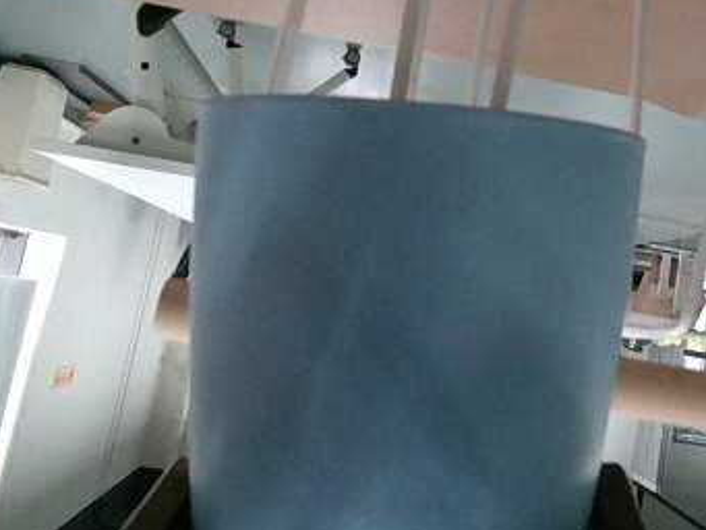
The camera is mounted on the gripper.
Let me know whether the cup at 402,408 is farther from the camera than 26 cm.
no
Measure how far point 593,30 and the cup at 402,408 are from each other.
roughly 31.9 cm
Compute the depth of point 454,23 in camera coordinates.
roughly 40.0 cm
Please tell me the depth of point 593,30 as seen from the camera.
roughly 37.3 cm
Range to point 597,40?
roughly 38.8 cm
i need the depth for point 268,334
roughly 10.9 cm
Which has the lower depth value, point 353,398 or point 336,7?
point 353,398
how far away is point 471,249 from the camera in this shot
roughly 10.0 cm
